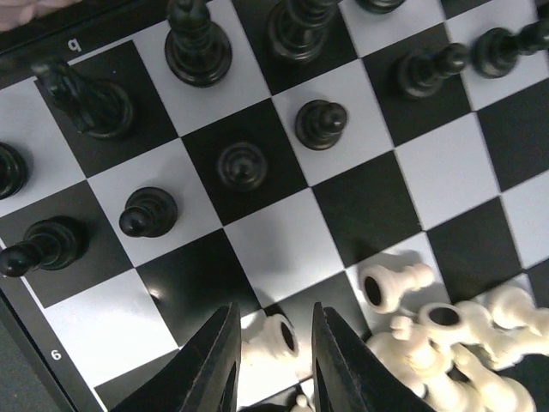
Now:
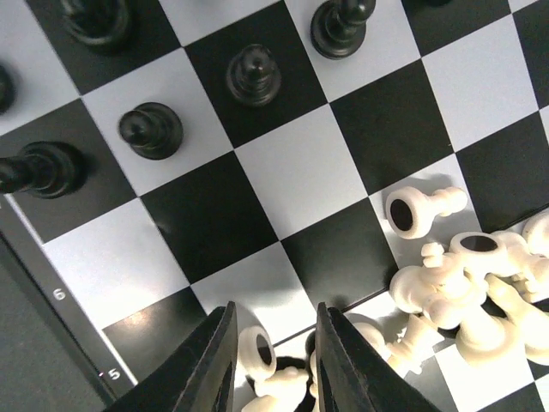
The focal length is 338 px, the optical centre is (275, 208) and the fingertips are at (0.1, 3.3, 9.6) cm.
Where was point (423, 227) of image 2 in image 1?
[392, 305]
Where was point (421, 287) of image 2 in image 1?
[392, 356]
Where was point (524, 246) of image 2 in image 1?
[487, 319]
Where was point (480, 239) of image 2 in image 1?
[446, 312]
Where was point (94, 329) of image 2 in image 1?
[87, 387]
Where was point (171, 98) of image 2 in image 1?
[167, 181]
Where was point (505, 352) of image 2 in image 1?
out of view
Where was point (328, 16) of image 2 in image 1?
[310, 118]
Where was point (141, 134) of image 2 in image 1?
[139, 227]
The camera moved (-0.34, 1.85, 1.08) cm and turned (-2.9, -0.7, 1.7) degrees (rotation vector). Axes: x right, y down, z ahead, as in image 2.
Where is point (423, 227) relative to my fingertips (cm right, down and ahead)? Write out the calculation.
Same point in image 1: (392, 305)
Lens distortion: small
Without the rotation = (392, 305) rotated by (2.9, 0.7, -1.7) degrees = (398, 284)
Disparity in y = 284 - 227 = 57 px
Pixels from centre = 284 - 208 = 76 px
Depth = (focal length * move down - pixels from centre * move ahead) / disparity = (338 * 1.85 - 76 * 1.08) / 57 = (625.3 - 82.08) / 57 = 543.22 / 57 = 9.5 cm
Right of the camera = (x - centre x) * depth / focal length = (423 - 275) * 9.5 / 338 = 4.2 cm
Down from the camera = (y - centre y) * depth / focal length = (227 - 208) * 9.5 / 338 = 0.5 cm
From the fingertips = (right, down, depth) - fingertips = (4.2, 0.5, 9.5) - (0.1, 3.3, 9.6) = (4.1, -2.8, -0.1) cm
Would the fingertips close on that exact spot? no
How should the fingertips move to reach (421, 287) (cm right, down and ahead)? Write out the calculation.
Same point in image 1: (392, 356)
Lens distortion: small
Without the rotation = (392, 356) rotated by (2.9, 0.7, -1.7) degrees = (398, 333)
Disparity in y = 333 - 287 = 46 px
Pixels from centre = 333 - 208 = 125 px
Depth = (focal length * move down - pixels from centre * move ahead) / disparity = (338 * 1.85 - 125 * 1.08) / 46 = (625.3 - 135) / 46 = 490.3 / 46 = 10.7 cm
Right of the camera = (x - centre x) * depth / focal length = (421 - 275) * 10.7 / 338 = 4.6 cm
Down from the camera = (y - centre y) * depth / focal length = (287 - 208) * 10.7 / 338 = 2.5 cm
From the fingertips = (right, down, depth) - fingertips = (4.6, 2.5, 10.7) - (0.1, 3.3, 9.6) = (4.5, -0.8, 1.1) cm
Would the fingertips close on that exact spot? maybe
